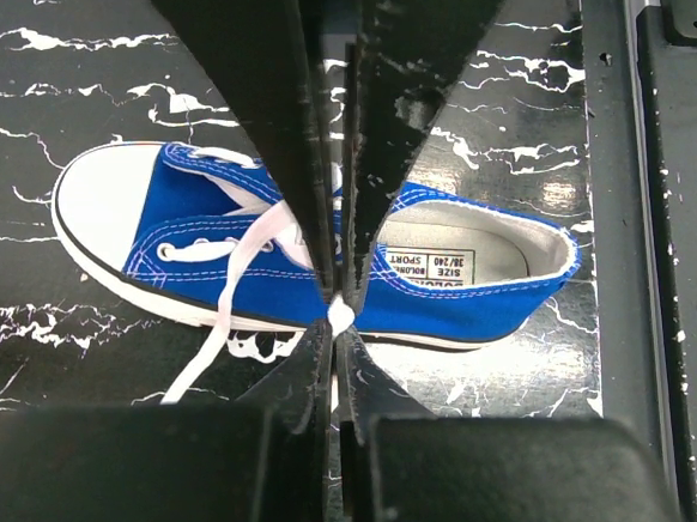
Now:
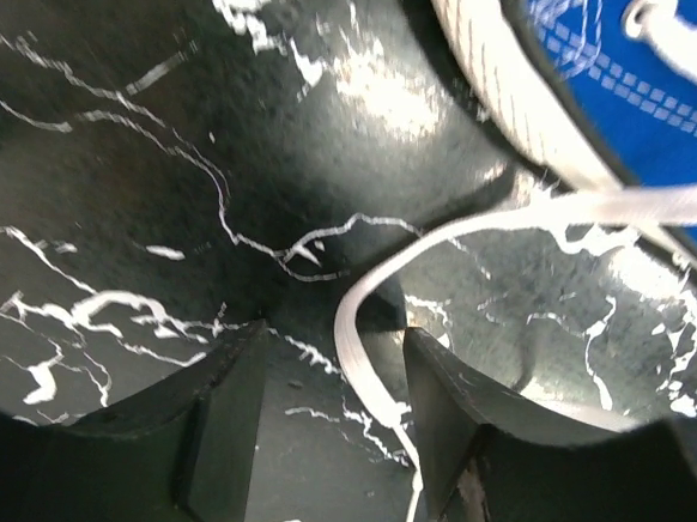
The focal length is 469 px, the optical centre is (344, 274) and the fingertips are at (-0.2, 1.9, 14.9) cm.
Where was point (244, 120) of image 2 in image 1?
[58, 380]
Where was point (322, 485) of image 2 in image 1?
out of view
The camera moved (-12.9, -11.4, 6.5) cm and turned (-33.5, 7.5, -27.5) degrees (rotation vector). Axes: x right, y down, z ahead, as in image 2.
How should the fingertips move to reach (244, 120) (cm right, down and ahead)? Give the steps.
Same point in image 1: (58, 380)
Lens distortion: small
Corrected for the turn = (58, 380) rotated by (33.5, -7.5, 27.5) degrees = (-30, -105)
Disparity in x = -30 - 244 = -274 px
Pixels from centre = -30 - 344 = -374 px
Depth = (focal length × move right - pixels from centre × move ahead) / disparity = (469 × (-12.9) - (-374) × 6.5) / (-274) = (-6050.1 - (-2431)) / (-274) = -3619.1 / (-274) = 13.2 cm
Right of the camera = (x - centre x) × depth / focal length = (244 - 344) × 13.2 / 469 = -2.8 cm
Down from the camera = (y - centre y) × depth / focal length = (120 - 274) × 13.2 / 469 = -4.3 cm
From the fingertips = (right, down, depth) - fingertips = (-2.8, -4.3, 13.2) - (-0.2, 1.9, 14.9) = (-2.6, -6.2, -1.7) cm
Would closing now pinch that exact spot? no
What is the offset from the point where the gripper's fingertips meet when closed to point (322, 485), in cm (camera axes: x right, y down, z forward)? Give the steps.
Same point in image 1: out of view, so can't triangulate
Depth ≈ 17.8 cm
Right of the camera = (x - centre x) × depth / focal length = (322 - 344) × 17.8 / 469 = -0.8 cm
Down from the camera = (y - centre y) × depth / focal length = (485 - 274) × 17.8 / 469 = 8.0 cm
From the fingertips = (right, down, depth) - fingertips = (-0.8, 8.0, 17.8) - (-0.2, 1.9, 14.9) = (-0.6, 6.1, 2.9) cm
Would closing now pinch that exact spot? no
